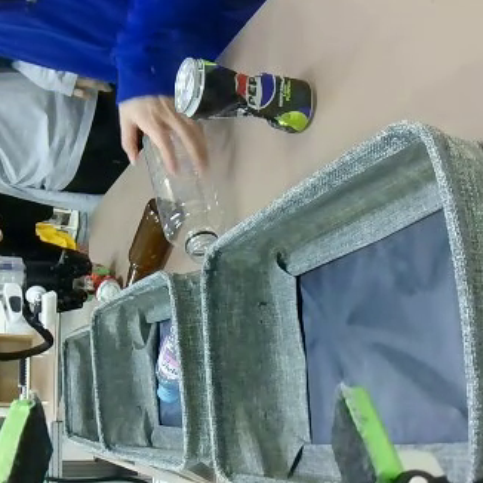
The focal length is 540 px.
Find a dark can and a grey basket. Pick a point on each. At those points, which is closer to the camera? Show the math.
Dark can: at (212, 91), depth ≈ 46.9 cm
Grey basket: at (409, 174), depth ≈ 34.4 cm
Depths: 34.4 < 46.9
Closer: grey basket
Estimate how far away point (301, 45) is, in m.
0.535
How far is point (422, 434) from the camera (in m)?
0.341
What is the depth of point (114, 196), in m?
1.170
